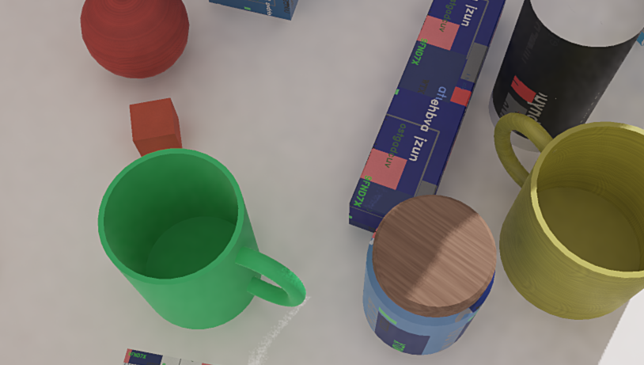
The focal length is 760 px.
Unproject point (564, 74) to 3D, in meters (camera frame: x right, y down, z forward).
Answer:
(0.133, -0.060, 0.415)

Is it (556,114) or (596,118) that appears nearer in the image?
(556,114)

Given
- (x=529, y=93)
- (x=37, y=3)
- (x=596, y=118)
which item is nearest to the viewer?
(x=529, y=93)

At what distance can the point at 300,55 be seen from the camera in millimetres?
536

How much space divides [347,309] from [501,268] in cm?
9.9

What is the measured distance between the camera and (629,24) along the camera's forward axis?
37.4 cm

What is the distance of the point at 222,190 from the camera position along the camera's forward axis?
0.43 meters

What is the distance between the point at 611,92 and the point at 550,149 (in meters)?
0.14

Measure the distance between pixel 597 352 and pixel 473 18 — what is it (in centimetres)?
22.5

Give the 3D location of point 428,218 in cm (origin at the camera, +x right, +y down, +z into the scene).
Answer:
(5.3, 1.8, 37.8)

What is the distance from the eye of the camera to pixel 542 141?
420 mm

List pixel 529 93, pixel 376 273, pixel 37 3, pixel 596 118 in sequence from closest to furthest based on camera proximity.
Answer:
pixel 376 273, pixel 529 93, pixel 596 118, pixel 37 3

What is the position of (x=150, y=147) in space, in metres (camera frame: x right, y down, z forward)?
(-0.112, -0.023, 0.493)

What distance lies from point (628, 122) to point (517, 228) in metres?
0.14

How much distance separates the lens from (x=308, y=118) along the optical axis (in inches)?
20.28

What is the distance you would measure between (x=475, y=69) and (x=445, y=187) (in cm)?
7.8

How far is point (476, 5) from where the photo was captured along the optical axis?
505 mm

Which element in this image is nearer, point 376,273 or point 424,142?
point 376,273

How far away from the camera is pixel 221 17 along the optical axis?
1.808 feet

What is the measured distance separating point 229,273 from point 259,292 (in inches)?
1.88

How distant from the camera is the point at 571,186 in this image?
484mm

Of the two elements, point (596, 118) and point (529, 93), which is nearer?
point (529, 93)

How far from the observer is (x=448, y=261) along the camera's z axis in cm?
36.9
